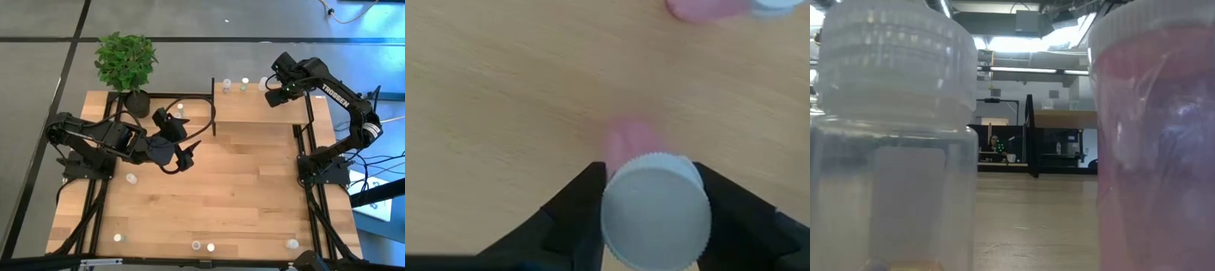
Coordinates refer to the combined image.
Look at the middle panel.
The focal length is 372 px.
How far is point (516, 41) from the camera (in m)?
0.142
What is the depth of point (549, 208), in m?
0.076
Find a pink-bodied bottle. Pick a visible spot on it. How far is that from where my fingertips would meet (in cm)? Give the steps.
Where the fingertips would meet: at (644, 181), depth ≈ 10.9 cm
Pink-bodied bottle: at (655, 213), depth ≈ 8.3 cm
Forward = object depth − fingertip depth = 8.3 − 10.9 = -2.6 cm
Right of the fingertips ≈ 0.0 cm
Down from the fingertips ≈ 0.3 cm
Straight-line distance = √(forward² + right² + down²) = √((-2.6)² + 0.0² + 0.3²) = 2.6 cm
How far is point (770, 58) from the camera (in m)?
0.161
